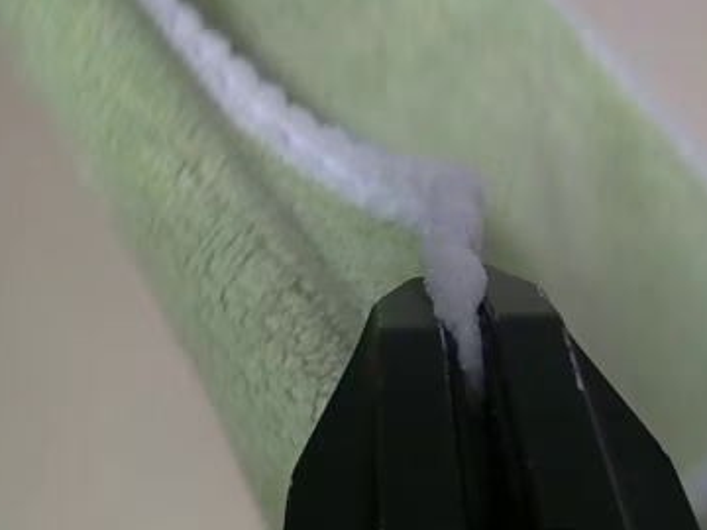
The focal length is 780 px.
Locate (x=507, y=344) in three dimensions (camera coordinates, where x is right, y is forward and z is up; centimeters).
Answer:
(1.4, 7.2, -0.7)

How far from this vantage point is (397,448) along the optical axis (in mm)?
65

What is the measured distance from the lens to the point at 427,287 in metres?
0.085

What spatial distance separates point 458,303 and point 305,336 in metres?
0.036

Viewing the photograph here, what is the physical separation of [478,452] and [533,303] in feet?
0.055

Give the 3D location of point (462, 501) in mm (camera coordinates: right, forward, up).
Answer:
(9, 61, -19)

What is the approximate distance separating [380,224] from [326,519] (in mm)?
71

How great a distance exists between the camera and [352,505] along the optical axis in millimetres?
63

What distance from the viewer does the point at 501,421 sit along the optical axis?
0.225 ft

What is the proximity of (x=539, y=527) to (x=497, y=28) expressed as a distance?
0.166 m

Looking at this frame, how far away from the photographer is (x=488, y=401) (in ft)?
0.238

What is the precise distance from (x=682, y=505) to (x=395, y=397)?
0.082ft

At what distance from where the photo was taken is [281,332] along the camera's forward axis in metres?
0.113

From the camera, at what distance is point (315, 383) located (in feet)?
0.358

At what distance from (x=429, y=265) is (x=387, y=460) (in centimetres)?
3.2

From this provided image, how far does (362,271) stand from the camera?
11.7 cm

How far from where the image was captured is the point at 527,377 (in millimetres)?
69

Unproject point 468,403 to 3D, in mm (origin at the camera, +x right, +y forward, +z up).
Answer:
(11, 74, -13)
